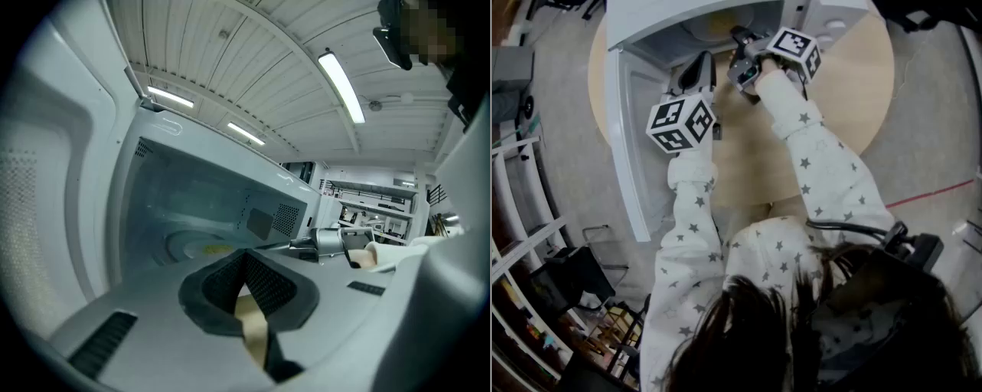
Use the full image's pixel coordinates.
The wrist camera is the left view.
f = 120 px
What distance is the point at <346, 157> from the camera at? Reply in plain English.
I'd estimate 3.25 meters.
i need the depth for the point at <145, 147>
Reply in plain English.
0.10 meters from the camera.
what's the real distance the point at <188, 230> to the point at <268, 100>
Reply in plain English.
That's roughly 3.26 meters.
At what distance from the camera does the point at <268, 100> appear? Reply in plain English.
2.34 meters, roughly.
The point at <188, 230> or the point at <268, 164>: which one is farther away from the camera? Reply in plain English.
the point at <188, 230>
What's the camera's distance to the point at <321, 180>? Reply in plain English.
Roughly 4.19 meters from the viewpoint.
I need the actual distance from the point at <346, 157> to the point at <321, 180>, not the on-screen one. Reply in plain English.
Roughly 1.28 meters in a straight line.
